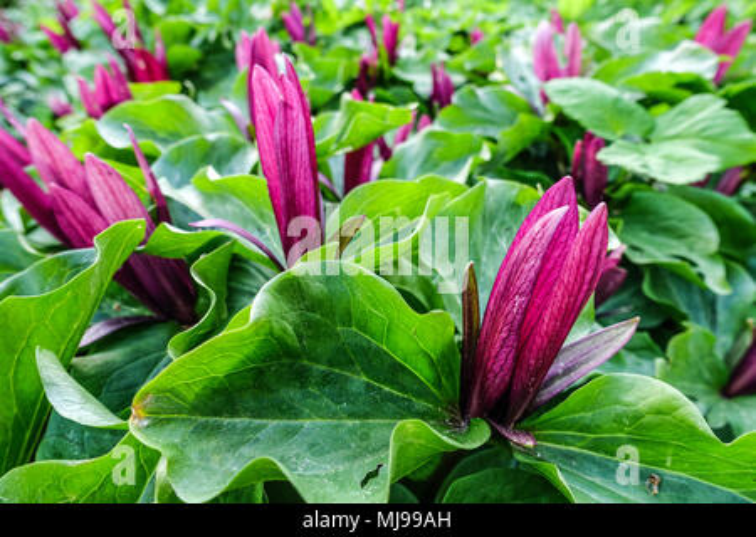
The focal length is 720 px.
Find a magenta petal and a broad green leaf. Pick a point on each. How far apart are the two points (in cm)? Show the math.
Magenta petal: at (558, 312), depth ~ 20.3 cm
Broad green leaf: at (309, 393), depth ~ 21.1 cm
Offset in the image plane ~ 7.5 cm
Depth offset = 21.1 - 20.3 = 0.8 cm
Straight-line distance = sqrt(offset in the image plane**2 + depth offset**2) = sqrt(7.5**2 + 0.8**2) = 7.5 cm
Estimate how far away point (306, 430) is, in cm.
20.6
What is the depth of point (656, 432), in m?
0.211
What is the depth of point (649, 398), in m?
0.213
